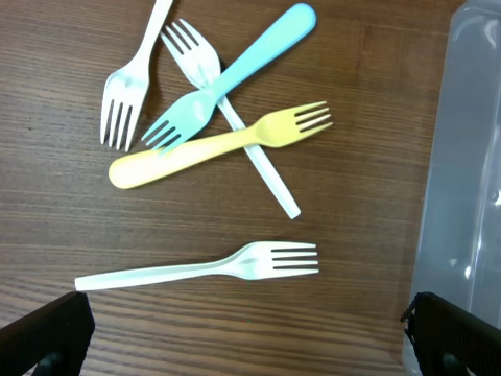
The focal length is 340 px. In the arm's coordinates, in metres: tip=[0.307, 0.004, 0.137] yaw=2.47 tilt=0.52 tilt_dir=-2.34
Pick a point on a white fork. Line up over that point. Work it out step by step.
White fork: at (252, 264)
Where the gripper would land: (240, 249)
Error right in the image ≈ 0.009 m
Error up in the image ≈ -0.011 m
Image right, in the arm's axes = (cos(yaw), sin(yaw)) = (cos(2.47), sin(2.47)) = (-0.783, 0.622)
Image up, in the arm's axes = (-sin(yaw), cos(yaw)) = (-0.622, -0.783)
Move = error right · image right + error up · image up = 0.009 · (-0.783, 0.622) + (-0.011) · (-0.622, -0.783) = (0.000, 0.014) m
New position = tip + move = (0.307, 0.004) + (0.000, 0.014) = (0.307, 0.018) m
Length of the move = √(0.000² + 0.014²) = 0.014 m
Lined up before the move (within 0.02 m)? 0.014 < 0.02, so yes
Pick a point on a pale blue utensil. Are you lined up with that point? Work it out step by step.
Pale blue utensil: at (185, 119)
Where the gripper would land: (240, 249)
Error right in the image ≈ -0.038 m
Error up in the image ≈ 0.088 m
Image right, in the arm's axes = (cos(yaw), sin(yaw)) = (cos(2.47), sin(2.47)) = (-0.783, 0.622)
Image up, in the arm's axes = (-sin(yaw), cos(yaw)) = (-0.622, -0.783)
Move = error right · image right + error up · image up = -0.038 · (-0.783, 0.622) + 0.088 · (-0.622, -0.783) = (-0.025, -0.093) m
New position = tip + move = (0.307, 0.004) + (-0.025, -0.093) = (0.282, -0.089) m
Length of the move = √((-0.025)² + (-0.093)²) = 0.096 m
Lined up (within 0.02 m)? 0.096 ≥ 0.02, so no
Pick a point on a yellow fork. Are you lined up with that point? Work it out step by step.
Yellow fork: at (139, 168)
Where the gripper would land: (240, 249)
Error right in the image ≈ -0.071 m
Error up in the image ≈ 0.055 m
Image right, in the arm's axes = (cos(yaw), sin(yaw)) = (cos(2.47), sin(2.47)) = (-0.783, 0.622)
Image up, in the arm's axes = (-sin(yaw), cos(yaw)) = (-0.622, -0.783)
Move = error right · image right + error up · image up = -0.071 · (-0.783, 0.622) + 0.055 · (-0.622, -0.783) = (0.021, -0.087) m
New position = tip + move = (0.307, 0.004) + (0.021, -0.087) = (0.328, -0.083) m
Length of the move = √(0.021² + (-0.087)²) = 0.089 m
Lined up (within 0.02 m)? 0.089 ≥ 0.02, so no
